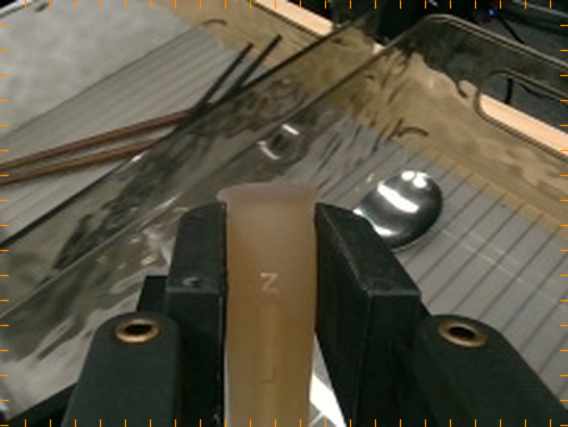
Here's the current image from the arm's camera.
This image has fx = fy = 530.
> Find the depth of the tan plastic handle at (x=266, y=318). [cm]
8.5 cm
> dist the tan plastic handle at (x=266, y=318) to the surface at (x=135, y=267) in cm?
13.6 cm
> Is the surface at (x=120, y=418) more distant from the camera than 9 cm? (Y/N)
N
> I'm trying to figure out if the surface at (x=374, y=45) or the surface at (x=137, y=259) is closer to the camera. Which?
the surface at (x=137, y=259)
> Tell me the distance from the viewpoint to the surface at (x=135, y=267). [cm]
20.8 cm
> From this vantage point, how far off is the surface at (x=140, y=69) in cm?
36.8 cm
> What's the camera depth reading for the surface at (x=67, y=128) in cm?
33.1 cm
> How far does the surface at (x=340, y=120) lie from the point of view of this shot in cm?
26.5 cm
